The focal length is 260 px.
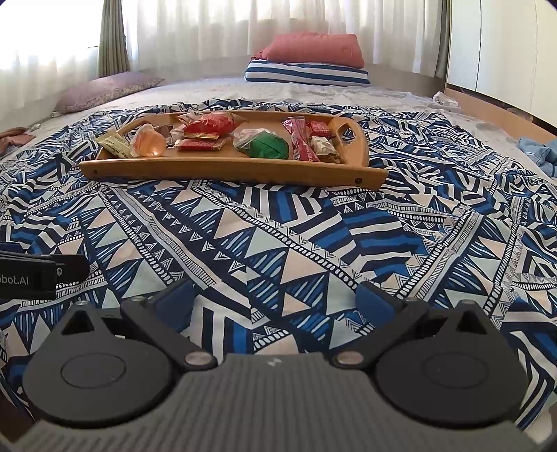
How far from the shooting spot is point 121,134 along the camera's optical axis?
1.112 ft

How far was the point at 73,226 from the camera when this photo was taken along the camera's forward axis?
0.19 metres

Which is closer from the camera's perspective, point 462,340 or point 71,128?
point 462,340

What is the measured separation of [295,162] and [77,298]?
8.90 inches

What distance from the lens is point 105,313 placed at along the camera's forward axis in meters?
0.07

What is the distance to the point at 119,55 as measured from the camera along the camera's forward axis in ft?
4.22

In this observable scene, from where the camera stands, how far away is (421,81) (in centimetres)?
138.7

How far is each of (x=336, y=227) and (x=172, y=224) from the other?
135 millimetres

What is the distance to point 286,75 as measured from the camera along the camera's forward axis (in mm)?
1156

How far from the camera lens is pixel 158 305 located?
8.6cm

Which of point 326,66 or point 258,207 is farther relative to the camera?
point 326,66

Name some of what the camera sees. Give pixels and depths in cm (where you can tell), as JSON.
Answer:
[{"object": "blue patterned bedspread", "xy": [278, 236], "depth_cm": 19.4}, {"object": "pink cushion", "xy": [309, 48], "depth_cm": 113.9}, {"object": "blue cloth", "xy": [539, 153]}, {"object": "yellow-green bar", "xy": [115, 144], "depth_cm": 30.2}, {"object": "green packet", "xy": [269, 146], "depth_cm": 28.4}, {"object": "red packet", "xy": [212, 125], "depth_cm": 34.0}]

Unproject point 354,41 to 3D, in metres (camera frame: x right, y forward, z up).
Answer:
(0.441, 1.142, 1.004)

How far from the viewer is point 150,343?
62mm

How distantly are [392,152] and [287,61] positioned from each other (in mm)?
1095

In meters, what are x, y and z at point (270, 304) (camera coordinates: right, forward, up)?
(-0.003, 0.143, -0.047)

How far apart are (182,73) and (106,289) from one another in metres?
1.81

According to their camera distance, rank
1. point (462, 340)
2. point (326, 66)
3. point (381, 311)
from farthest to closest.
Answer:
point (326, 66) → point (381, 311) → point (462, 340)
